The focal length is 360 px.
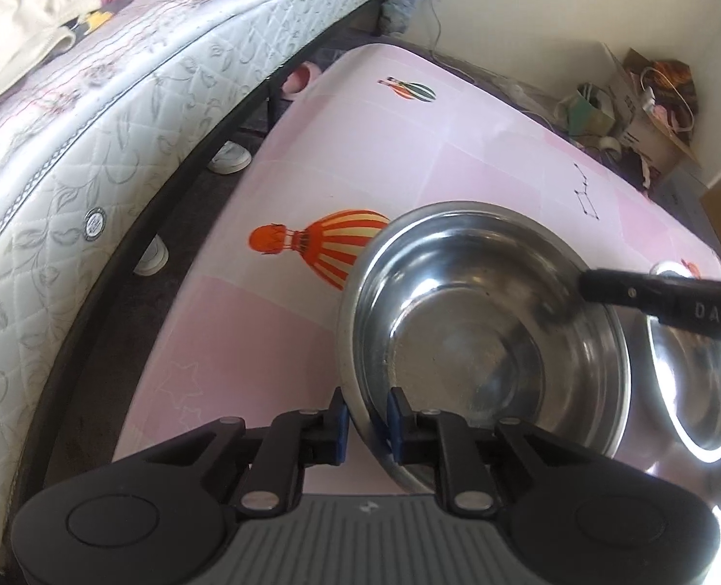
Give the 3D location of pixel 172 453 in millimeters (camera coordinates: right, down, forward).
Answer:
(-46, 38, 73)

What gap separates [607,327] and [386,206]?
159mm

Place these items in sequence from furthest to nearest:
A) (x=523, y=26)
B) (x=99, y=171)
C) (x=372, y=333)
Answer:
(x=523, y=26) > (x=99, y=171) > (x=372, y=333)

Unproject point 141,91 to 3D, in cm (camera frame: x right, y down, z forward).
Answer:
(-27.0, -25.2, 33.4)

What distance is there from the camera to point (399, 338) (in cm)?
17.2

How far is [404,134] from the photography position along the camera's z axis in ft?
0.916

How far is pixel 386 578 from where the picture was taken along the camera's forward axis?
1.58 inches

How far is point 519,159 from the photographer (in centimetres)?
30.2

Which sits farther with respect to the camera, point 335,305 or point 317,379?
point 335,305

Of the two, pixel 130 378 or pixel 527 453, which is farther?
pixel 130 378

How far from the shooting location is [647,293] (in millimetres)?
134

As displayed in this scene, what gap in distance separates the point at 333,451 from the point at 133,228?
48.6cm

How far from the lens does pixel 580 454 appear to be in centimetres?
6.8

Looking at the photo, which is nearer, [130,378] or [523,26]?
[130,378]

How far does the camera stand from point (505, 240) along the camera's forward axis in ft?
0.566

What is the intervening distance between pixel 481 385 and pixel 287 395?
9.8cm

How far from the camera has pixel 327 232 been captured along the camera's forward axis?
221mm

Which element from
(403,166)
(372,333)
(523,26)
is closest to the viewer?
(372,333)

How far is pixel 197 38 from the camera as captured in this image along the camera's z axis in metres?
0.381

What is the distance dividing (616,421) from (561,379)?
0.040 meters

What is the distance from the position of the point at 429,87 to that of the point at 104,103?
35.3 cm

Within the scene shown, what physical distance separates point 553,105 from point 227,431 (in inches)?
66.87

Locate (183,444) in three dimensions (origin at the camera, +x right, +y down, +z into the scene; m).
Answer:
(-0.045, 0.037, 0.077)
